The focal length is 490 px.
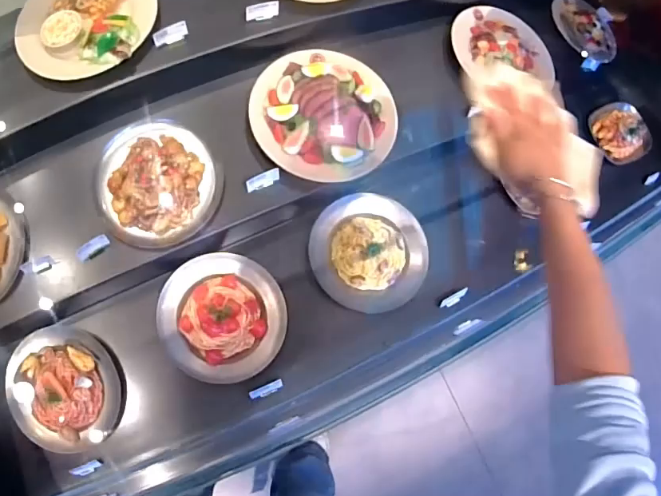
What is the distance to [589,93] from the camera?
1130 millimetres

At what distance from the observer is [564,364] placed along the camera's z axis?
35.4cm

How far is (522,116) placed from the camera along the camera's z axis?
500 mm

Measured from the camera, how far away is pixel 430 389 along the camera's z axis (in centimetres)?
140.8

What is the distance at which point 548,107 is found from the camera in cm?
51.8

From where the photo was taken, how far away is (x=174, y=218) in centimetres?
79.2

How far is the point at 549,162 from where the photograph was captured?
1.533ft

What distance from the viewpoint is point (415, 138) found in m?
2.13

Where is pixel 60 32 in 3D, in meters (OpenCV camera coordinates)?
(-0.457, -0.368, 0.683)

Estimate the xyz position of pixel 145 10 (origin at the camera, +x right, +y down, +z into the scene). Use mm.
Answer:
(-324, -420, 748)

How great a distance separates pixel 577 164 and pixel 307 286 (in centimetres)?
54.2

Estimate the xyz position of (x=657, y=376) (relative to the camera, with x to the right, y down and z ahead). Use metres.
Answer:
(1.089, 0.422, 1.321)

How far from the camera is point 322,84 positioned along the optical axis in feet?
2.79
